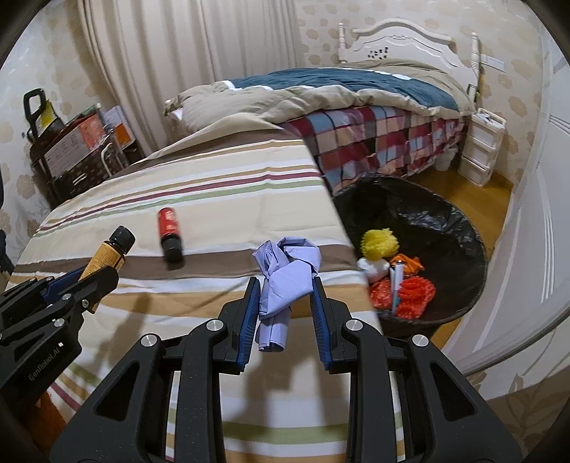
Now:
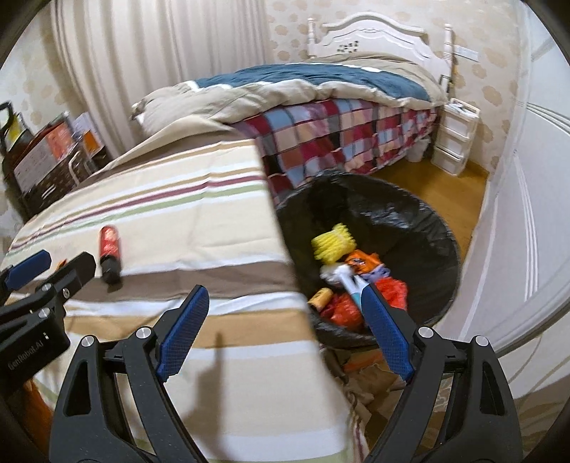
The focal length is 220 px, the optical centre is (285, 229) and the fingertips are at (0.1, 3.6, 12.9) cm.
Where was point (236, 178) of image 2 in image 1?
[295, 173]
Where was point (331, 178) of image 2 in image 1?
[374, 180]
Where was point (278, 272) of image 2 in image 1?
[345, 254]
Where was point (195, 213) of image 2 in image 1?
[260, 201]
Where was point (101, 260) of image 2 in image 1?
[162, 239]
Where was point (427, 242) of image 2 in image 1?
[457, 243]
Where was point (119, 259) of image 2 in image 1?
[181, 239]
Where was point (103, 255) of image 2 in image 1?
[166, 235]
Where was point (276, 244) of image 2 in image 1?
[340, 231]
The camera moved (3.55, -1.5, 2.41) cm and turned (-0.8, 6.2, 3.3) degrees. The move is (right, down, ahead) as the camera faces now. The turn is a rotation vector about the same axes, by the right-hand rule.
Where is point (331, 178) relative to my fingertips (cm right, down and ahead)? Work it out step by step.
In image 1: (374, 180)
Lens distortion: too large to triangulate
Depth by eye ≈ 34.8 cm
Right of the camera ≈ 7.5 cm
Down from the camera ≈ -8.4 cm
Offset = (right, down, depth) - fingertips = (7.5, -8.4, 34.8) - (0.1, 3.6, 12.9) = (7.4, -12.0, 21.9) cm
If I closed now, would that point be between the fingertips? no
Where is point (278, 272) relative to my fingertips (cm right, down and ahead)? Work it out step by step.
In image 1: (345, 254)
Lens distortion: small
Corrected for the turn = (345, 254) rotated by (0.8, -6.2, -3.3) degrees = (321, 248)
Shift in x = 321 - 278 = 43 px
Pixels from centre = 321 - 285 = 36 px
Depth = (focal length · move right - pixels from centre · move ahead) / shift = (220 · 3.55 - 36 · 2.41) / 43 = (781 - 86.76) / 43 = 694.24 / 43 = 16.1 cm
Right of the camera = (x - centre x) · depth / focal length = (278 - 285) · 16.1 / 220 = -0.5 cm
Down from the camera = (y - centre y) · depth / focal length = (272 - 229) · 16.1 / 220 = 3.1 cm
Offset = (right, down, depth) - fingertips = (-0.5, 3.1, 16.1) - (0.1, 3.6, 12.9) = (-0.6, -0.5, 3.2) cm
If I closed now, would that point be between the fingertips? no
